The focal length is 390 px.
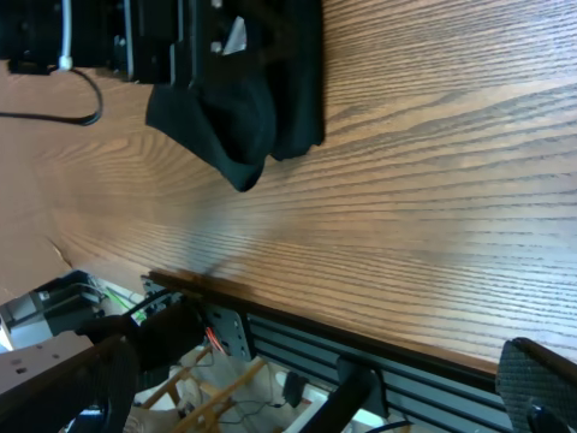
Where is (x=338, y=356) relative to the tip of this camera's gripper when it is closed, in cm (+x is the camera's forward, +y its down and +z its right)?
(27.0, 9.7, 4.0)

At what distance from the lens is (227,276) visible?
1.587 ft

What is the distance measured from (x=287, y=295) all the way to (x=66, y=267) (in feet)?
2.361

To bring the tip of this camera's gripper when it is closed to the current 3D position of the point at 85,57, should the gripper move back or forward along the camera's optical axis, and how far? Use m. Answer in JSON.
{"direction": "forward", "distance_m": 0.103}

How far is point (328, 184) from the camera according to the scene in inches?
12.82

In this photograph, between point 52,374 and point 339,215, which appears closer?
point 52,374

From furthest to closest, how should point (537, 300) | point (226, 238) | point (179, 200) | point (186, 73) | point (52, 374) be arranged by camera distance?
point (179, 200)
point (226, 238)
point (537, 300)
point (186, 73)
point (52, 374)

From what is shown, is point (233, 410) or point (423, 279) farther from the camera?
point (233, 410)

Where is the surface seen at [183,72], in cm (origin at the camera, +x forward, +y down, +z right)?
(19.5, -7.1, -5.1)

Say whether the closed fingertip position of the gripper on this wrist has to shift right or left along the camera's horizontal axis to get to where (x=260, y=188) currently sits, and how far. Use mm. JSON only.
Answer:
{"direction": "left", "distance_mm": 34}

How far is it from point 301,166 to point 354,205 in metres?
0.060

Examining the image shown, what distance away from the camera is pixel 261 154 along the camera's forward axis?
31.9 cm

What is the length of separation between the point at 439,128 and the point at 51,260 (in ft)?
3.013

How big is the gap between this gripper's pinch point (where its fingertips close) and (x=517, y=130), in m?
0.193

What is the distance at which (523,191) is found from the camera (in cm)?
22.3

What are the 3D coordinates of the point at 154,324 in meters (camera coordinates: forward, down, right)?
(0.466, 0.125, -0.155)

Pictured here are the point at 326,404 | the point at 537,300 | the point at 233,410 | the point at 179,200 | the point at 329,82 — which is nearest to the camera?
the point at 537,300

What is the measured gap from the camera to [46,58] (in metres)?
0.194

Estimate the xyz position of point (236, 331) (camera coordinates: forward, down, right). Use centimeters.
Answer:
(46.2, 13.4, -6.0)

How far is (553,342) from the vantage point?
24.0 centimetres

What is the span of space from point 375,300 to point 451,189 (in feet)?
0.410

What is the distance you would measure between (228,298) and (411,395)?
9.67 inches

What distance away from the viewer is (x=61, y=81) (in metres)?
0.622

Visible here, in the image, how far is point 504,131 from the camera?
0.220m

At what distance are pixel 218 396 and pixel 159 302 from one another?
70.65 inches

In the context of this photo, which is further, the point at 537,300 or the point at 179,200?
the point at 179,200

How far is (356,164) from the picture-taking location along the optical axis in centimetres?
29.9
